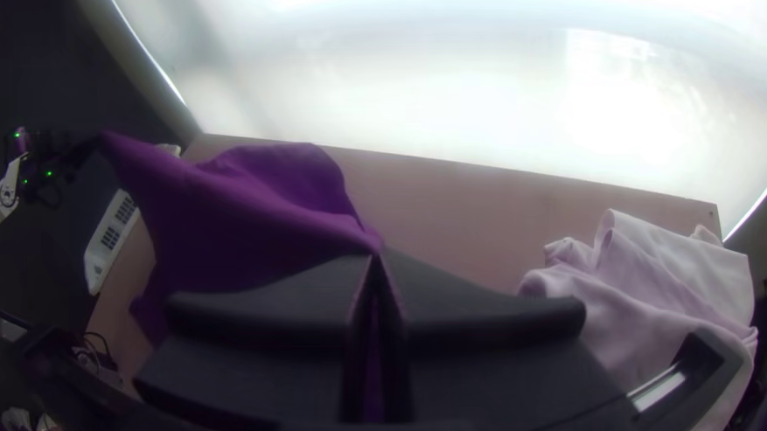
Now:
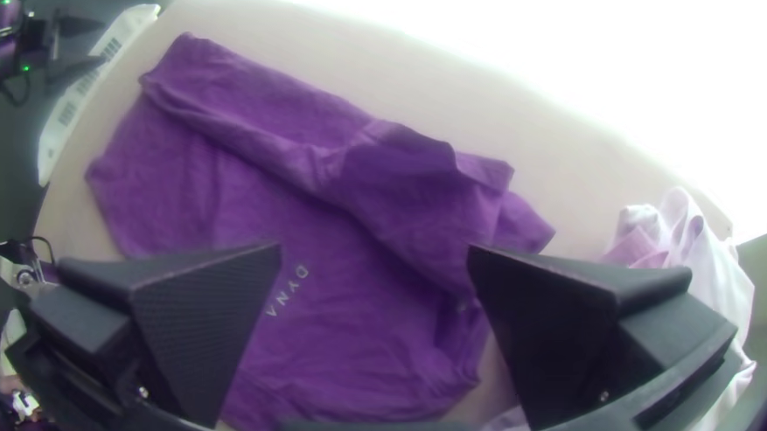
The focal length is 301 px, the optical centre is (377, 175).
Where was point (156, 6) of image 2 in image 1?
[177, 147]
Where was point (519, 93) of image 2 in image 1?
[458, 179]
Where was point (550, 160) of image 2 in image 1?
[489, 225]
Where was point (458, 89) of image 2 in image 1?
[409, 190]
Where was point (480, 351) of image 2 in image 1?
hidden
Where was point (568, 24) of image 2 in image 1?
[500, 99]
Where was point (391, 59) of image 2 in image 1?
[358, 178]
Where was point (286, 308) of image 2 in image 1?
hidden
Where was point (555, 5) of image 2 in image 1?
[484, 88]
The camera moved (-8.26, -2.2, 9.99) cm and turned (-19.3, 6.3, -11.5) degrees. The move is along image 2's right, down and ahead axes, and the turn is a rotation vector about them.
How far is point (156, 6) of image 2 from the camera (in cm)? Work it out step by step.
Match in image 1: (177, 147)
Lens distortion: too large to triangulate
Estimated depth ≈ 50.7 cm
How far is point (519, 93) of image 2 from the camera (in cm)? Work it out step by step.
Match in image 1: (458, 179)
Lens distortion: too large to triangulate
Estimated depth ≈ 31.0 cm
